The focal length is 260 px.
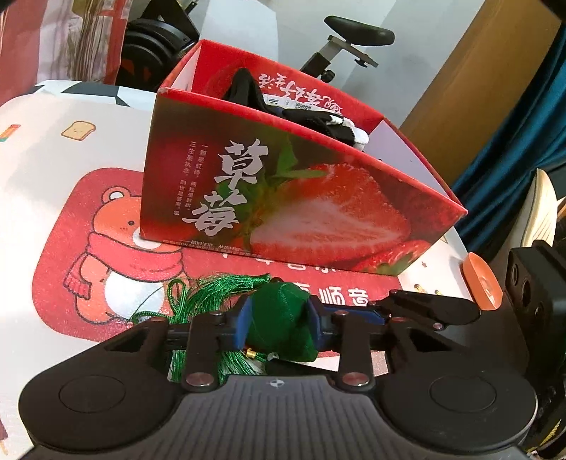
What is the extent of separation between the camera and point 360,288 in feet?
0.906

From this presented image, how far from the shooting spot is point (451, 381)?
0.165 ft

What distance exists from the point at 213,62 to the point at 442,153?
2.485 feet

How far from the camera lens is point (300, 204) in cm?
19.5

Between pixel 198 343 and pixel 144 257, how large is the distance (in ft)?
0.463

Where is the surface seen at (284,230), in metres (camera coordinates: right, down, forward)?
(0.005, -0.006, 0.216)

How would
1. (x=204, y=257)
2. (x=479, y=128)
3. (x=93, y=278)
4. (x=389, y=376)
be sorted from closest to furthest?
1. (x=389, y=376)
2. (x=93, y=278)
3. (x=204, y=257)
4. (x=479, y=128)

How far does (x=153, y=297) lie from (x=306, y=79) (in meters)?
0.327

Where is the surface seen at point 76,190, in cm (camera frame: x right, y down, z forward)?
(-19.2, -4.5, 19.6)

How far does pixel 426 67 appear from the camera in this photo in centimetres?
60.9

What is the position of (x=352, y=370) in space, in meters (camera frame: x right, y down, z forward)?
(0.020, 0.036, 0.063)

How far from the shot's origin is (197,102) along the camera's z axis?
0.125 metres

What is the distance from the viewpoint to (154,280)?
185mm

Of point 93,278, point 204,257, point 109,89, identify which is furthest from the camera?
point 109,89

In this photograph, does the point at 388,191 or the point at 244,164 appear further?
the point at 388,191

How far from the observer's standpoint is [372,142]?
15.30 inches

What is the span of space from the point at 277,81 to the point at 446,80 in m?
0.573

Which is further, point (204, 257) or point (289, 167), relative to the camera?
point (204, 257)

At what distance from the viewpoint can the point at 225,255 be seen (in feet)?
0.755

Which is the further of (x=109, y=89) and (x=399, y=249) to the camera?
(x=109, y=89)

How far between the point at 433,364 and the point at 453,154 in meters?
0.909

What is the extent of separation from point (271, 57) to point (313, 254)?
0.864 meters

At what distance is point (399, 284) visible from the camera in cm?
31.5
